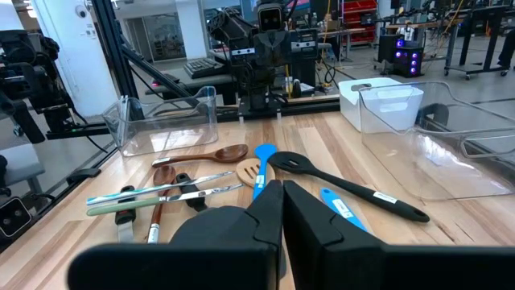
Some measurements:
Measured horizontally, which is nearer the left border of the photo: the small white label at pixel (378,194) or the blue spoon at pixel (265,150)? Answer: The blue spoon
Turning the picture a quarter turn counterclockwise, is the small white label at pixel (378,194) then above or below the blue spoon at pixel (265,150)? Answer: Above
